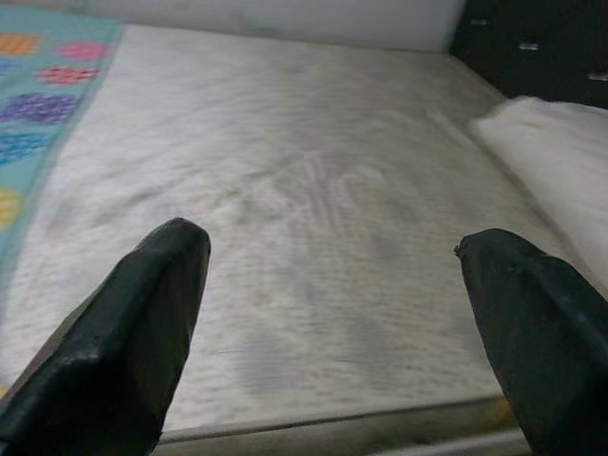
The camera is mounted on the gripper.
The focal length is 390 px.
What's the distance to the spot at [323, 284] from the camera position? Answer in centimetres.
Roughly 57.2 cm
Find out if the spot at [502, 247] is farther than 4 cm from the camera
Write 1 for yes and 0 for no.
1
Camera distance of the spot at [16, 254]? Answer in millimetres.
Roughly 537 mm
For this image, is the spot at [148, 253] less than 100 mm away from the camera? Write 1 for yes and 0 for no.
1
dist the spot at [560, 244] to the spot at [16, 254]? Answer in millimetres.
Roughly 910 mm
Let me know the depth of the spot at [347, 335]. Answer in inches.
Roughly 20.2 in
